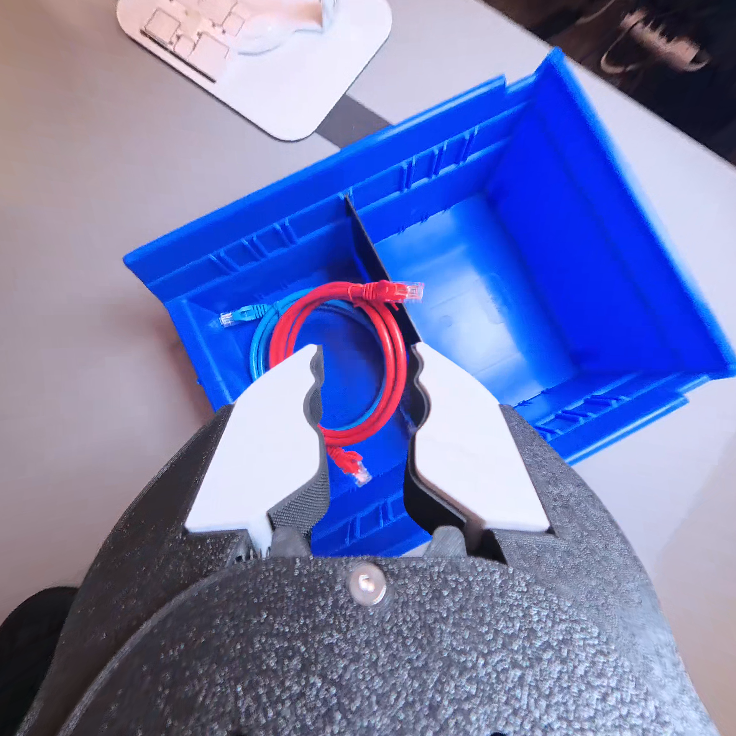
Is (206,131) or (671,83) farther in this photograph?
(671,83)

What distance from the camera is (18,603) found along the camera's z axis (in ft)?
0.844

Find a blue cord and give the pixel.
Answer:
(255,350)

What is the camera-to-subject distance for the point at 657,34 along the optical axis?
38.39 inches

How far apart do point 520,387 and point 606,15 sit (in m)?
1.656

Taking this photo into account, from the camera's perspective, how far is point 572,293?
0.794 feet

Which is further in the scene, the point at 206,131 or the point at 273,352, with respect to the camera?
the point at 206,131

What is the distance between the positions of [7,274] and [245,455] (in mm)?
373

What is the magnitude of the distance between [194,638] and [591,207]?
0.270 metres

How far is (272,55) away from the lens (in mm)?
287

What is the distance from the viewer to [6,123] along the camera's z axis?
28.9 centimetres

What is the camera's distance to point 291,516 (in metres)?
0.067

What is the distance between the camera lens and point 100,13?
11.64 inches

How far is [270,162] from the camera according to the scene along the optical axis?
28.5cm

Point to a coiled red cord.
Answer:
(392,338)

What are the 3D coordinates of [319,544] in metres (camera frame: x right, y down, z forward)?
(-0.031, 0.114, 0.199)

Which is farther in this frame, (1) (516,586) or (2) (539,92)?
(2) (539,92)

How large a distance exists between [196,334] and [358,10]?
337 millimetres

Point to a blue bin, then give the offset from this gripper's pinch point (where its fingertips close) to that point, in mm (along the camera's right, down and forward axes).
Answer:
(597,207), offset (146, -94, 51)

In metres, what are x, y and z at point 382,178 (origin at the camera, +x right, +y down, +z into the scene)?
(0.010, -0.127, 0.207)
